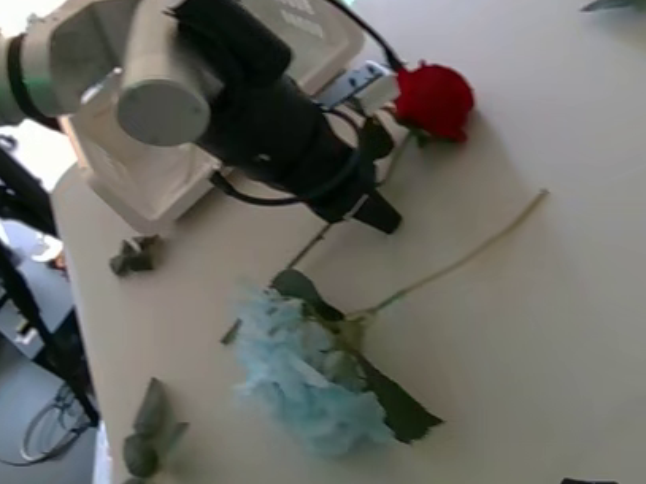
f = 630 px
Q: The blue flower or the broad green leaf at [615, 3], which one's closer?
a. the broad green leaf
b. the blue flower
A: b
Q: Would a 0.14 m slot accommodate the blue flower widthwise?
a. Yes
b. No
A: a
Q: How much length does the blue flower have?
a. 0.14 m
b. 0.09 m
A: a
